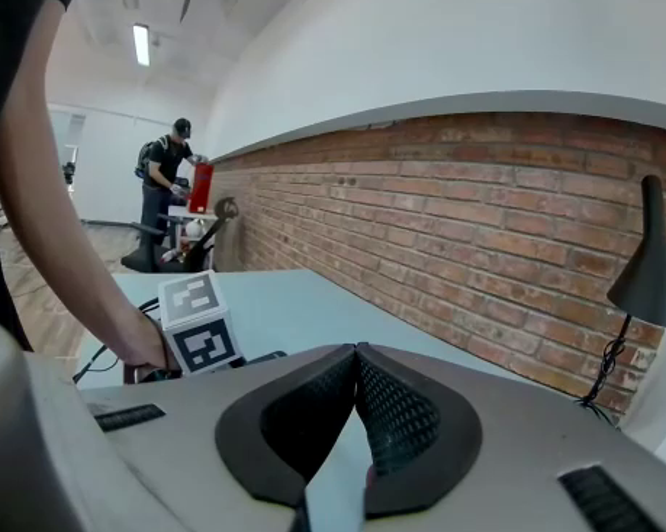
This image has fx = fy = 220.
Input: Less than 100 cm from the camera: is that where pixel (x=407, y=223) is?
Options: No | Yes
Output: Yes
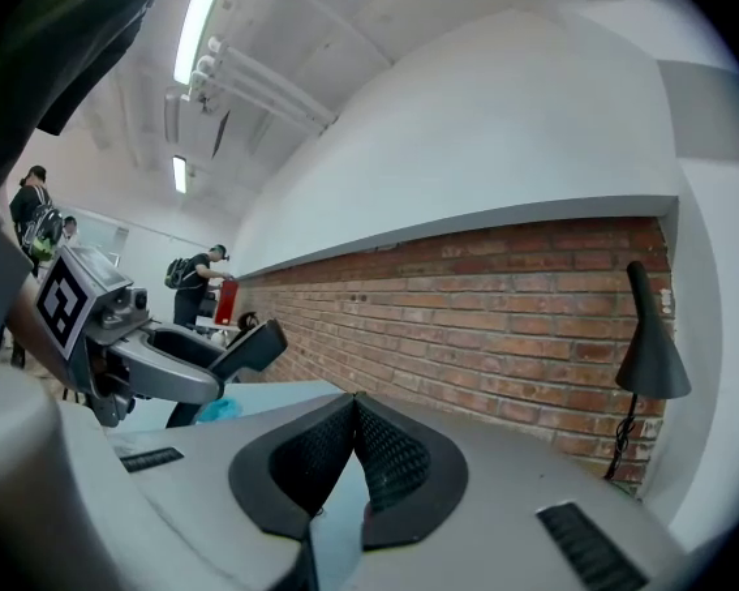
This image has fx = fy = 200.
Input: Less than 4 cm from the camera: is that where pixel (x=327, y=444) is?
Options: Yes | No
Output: No
